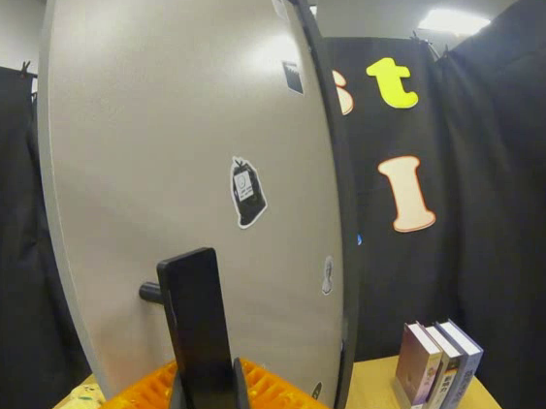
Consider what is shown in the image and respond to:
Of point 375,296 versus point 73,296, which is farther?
point 375,296

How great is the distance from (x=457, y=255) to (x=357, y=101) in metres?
0.776

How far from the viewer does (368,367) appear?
748 millimetres

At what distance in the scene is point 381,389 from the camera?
25.28 inches

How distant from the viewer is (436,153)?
1139 millimetres

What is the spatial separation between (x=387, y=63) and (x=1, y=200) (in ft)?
5.427

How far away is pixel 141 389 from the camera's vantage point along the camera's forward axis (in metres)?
0.098

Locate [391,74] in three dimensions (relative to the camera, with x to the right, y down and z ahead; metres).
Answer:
(0.525, -0.635, 1.186)

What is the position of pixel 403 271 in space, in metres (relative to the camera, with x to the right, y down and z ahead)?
(0.491, 0.270, 1.079)

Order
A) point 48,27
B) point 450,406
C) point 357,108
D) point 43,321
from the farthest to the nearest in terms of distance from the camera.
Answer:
point 357,108 > point 43,321 > point 450,406 > point 48,27

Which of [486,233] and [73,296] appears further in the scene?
[486,233]

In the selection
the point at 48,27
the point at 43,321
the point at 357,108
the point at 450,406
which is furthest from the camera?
the point at 357,108

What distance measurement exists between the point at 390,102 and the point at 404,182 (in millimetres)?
379

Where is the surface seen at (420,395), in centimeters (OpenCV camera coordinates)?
(33.0, 43.2, 48.6)

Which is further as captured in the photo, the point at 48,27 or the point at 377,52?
the point at 377,52

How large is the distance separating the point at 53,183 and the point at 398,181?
1.180m

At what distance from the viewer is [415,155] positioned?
1145 mm

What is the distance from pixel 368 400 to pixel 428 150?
1.016 metres

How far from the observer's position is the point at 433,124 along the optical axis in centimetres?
115.8

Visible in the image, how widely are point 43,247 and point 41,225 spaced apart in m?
0.100

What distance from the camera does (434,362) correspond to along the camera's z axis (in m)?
0.463

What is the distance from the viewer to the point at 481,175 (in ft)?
3.250

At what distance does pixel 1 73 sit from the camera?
0.859 metres
